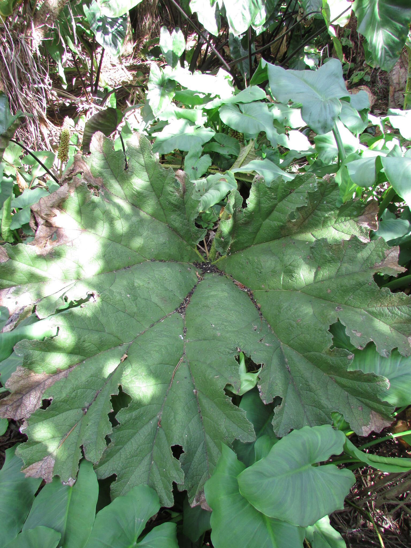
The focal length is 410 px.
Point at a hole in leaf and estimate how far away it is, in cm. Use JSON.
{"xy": [118, 405], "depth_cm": 119.4}
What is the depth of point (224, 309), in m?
1.293
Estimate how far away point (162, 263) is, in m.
1.402
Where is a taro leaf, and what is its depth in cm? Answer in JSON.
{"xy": [299, 477], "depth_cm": 95.6}
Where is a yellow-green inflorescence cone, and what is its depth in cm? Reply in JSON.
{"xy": [64, 141], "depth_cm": 208.0}
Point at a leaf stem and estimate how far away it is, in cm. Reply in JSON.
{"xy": [338, 144], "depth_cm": 140.4}
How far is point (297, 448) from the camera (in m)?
0.978
